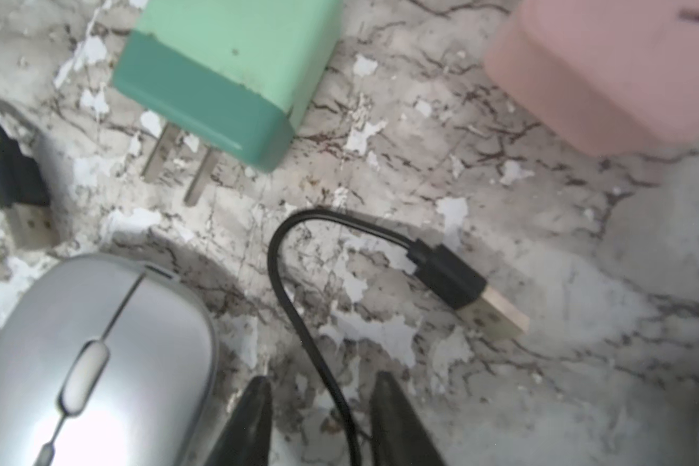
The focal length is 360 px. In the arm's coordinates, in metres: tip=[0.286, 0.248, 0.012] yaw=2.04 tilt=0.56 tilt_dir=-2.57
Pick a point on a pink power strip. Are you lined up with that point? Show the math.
Pink power strip: pixel (655, 16)
Where the gripper would land: (315, 390)
Error right in the image ≈ 0.072 m
Error up in the image ≈ 0.084 m
Image right, in the arm's axes = (cos(yaw), sin(yaw)) = (cos(2.04), sin(2.04)) = (-0.452, 0.892)
Image up, in the arm's axes = (-sin(yaw), cos(yaw)) = (-0.892, -0.452)
Move = error right × image right + error up × image up = 0.072 × (-0.452, 0.892) + 0.084 × (-0.892, -0.452) = (-0.107, 0.026) m
Target = tip + move = (0.286, 0.248) + (-0.107, 0.026) = (0.179, 0.274) m
Length of the move = √((-0.107)² + 0.026²) = 0.110 m
Lined up (within 0.02 m)? 0.110 ≥ 0.02, so no
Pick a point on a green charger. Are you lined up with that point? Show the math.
Green charger: pixel (230, 43)
Where the gripper would land: (315, 390)
Error right in the image ≈ -0.019 m
Error up in the image ≈ 0.080 m
Image right, in the arm's axes = (cos(yaw), sin(yaw)) = (cos(2.04), sin(2.04)) = (-0.452, 0.892)
Image up, in the arm's axes = (-sin(yaw), cos(yaw)) = (-0.892, -0.452)
Move = error right × image right + error up × image up = -0.019 × (-0.452, 0.892) + 0.080 × (-0.892, -0.452) = (-0.063, -0.053) m
Target = tip + move = (0.286, 0.248) + (-0.063, -0.053) = (0.223, 0.195) m
Length of the move = √((-0.063)² + (-0.053)²) = 0.082 m
Lined up (within 0.02 m)? 0.082 ≥ 0.02, so no
